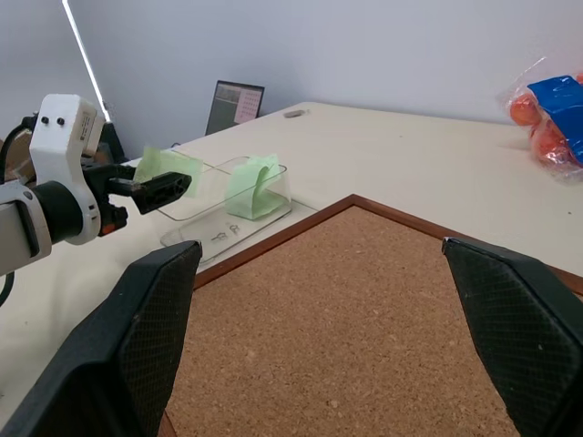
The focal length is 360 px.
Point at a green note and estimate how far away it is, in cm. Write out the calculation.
Location: (250, 199)
Edges: (247, 162), (259, 217)
Size in the image = sqrt((259 - 247)**2 + (217 - 162)**2) = 56 px
True size ~ 7.2 cm
Distance from the camera = focal length * true size / size in the image = 360 * 7.2 / 56 = 46.3 cm
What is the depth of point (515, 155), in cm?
46.9
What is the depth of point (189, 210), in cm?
47.8
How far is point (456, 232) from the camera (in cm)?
32.2
